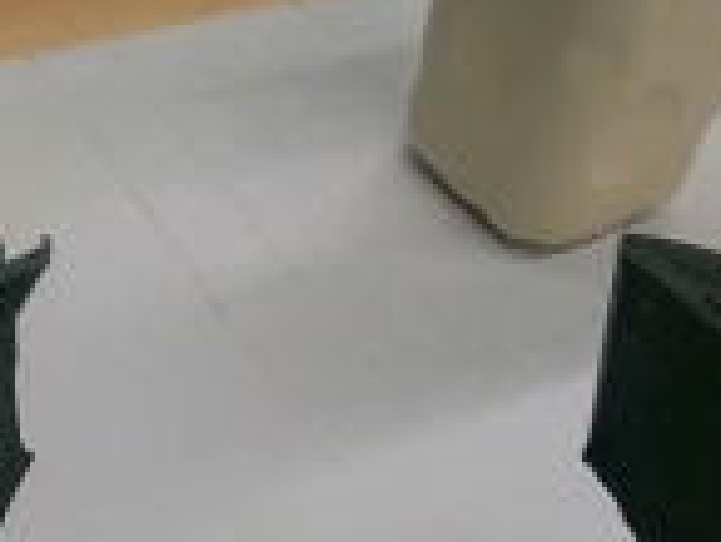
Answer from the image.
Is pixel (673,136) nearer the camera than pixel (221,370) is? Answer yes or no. no
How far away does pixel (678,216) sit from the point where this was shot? Estimated at 0.403 m.
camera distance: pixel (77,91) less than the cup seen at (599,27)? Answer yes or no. no
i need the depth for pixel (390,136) I'd say 0.411 m.
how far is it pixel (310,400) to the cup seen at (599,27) About 0.130 m, straight-line.
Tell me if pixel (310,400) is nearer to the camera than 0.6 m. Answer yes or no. yes
